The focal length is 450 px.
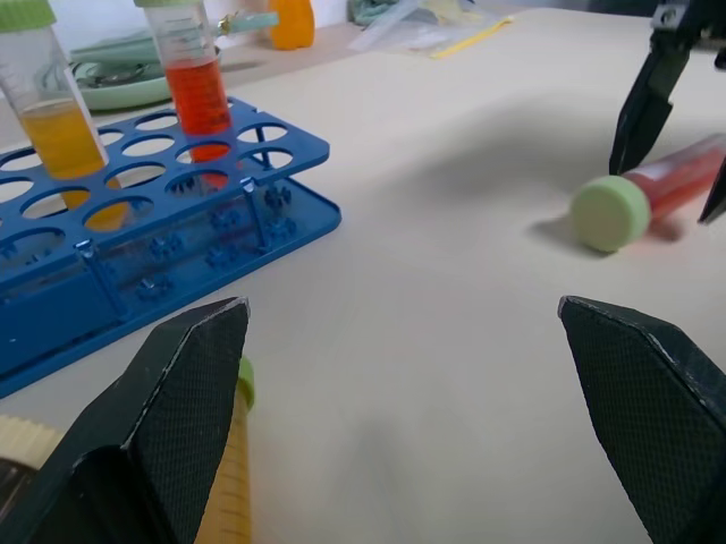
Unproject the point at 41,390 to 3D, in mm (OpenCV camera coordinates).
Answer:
(-125, 45, 172)

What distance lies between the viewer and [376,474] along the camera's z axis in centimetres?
13.4

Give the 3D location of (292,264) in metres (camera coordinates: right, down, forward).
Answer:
(-0.036, -0.005, 0.225)

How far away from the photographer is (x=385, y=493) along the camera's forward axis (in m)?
0.129

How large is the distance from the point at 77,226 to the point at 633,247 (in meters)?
0.246

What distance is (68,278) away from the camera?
168 millimetres

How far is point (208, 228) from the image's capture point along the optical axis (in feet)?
0.817

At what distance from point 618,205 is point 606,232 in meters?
0.015

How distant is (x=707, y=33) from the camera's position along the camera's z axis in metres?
0.208

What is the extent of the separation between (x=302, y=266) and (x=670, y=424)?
0.581 ft

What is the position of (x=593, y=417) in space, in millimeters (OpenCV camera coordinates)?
(45, 28, 88)

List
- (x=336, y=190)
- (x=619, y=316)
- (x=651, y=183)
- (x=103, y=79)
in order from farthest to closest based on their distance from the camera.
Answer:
(x=103, y=79) > (x=336, y=190) > (x=651, y=183) > (x=619, y=316)

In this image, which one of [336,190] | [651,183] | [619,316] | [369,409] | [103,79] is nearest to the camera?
[619,316]

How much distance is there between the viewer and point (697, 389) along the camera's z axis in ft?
0.203

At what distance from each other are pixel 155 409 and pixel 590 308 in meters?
0.079

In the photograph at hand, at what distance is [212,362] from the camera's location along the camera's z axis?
80mm

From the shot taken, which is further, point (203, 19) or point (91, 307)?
point (203, 19)

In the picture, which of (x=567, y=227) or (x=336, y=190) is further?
(x=336, y=190)

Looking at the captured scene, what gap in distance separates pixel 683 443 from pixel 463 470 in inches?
3.09

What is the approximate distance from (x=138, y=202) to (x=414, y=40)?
18.55 inches

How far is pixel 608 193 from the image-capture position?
0.198 meters

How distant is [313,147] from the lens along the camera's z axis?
0.228 meters

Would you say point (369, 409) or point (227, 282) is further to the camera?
point (227, 282)
